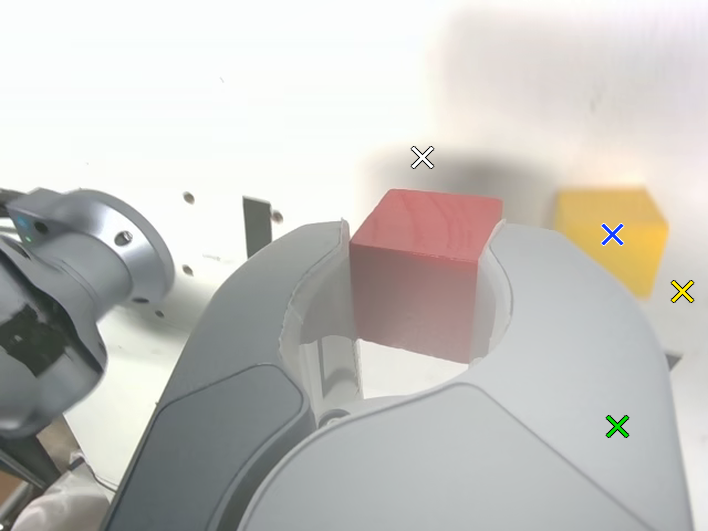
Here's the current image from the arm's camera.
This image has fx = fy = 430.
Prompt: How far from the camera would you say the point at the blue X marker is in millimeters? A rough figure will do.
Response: 189 mm

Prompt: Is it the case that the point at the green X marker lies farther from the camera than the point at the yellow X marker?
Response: Nope

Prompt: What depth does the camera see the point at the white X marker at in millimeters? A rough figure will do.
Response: 233 mm

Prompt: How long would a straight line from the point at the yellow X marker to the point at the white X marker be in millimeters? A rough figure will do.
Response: 162 mm

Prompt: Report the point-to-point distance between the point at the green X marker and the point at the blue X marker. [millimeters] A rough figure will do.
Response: 159 mm

